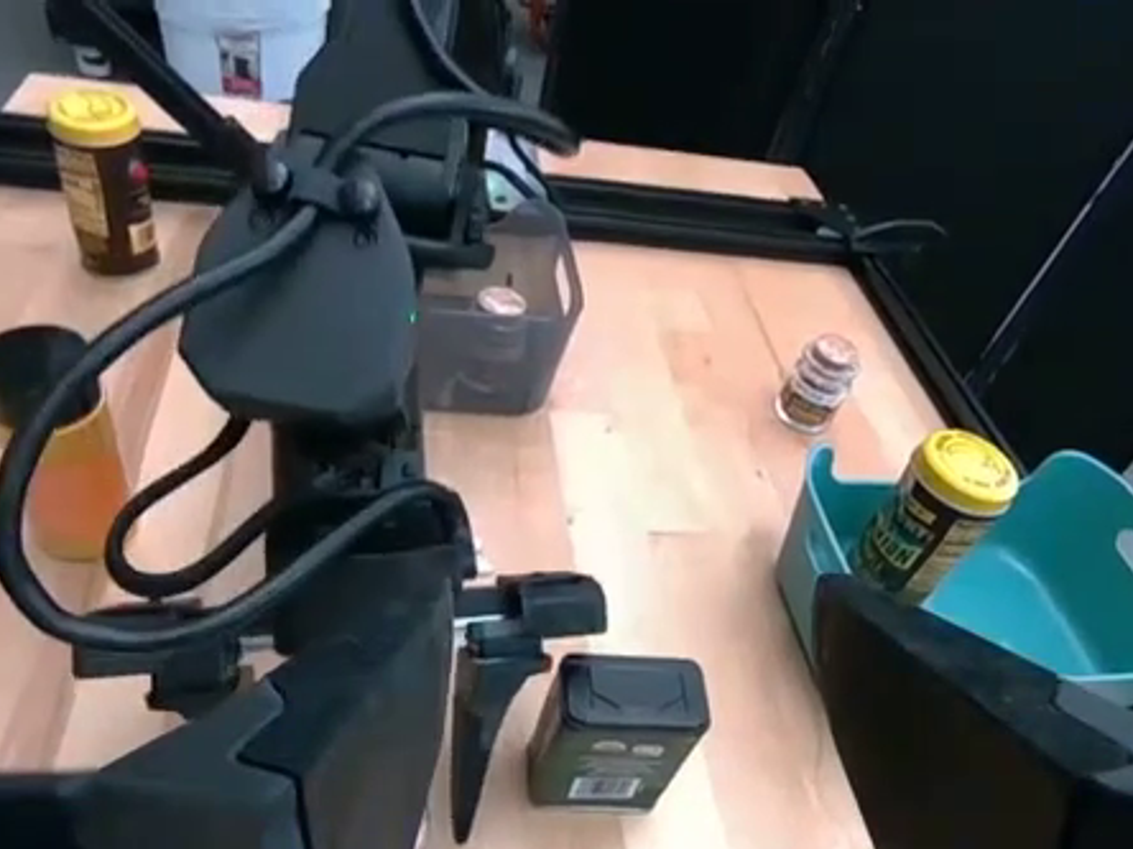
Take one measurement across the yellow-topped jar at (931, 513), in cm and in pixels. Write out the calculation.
Physical size ≈ 4.4 cm
Edge pixels: (896, 490), (975, 541)
Size in the image = √((975 - 896)² + (541 - 490)²) = 94 px
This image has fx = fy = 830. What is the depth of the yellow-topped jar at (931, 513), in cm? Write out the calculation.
Distance from the camera = focal length · physical size / size in the image = 830 · 4.4 / 94 = 38.9 cm
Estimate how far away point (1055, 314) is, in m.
1.548
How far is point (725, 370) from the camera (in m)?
0.600
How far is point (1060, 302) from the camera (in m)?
1.529
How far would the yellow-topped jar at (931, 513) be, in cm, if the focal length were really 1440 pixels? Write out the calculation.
Distance from the camera = focal length · physical size / size in the image = 1440 · 4.4 / 94 = 67.4 cm
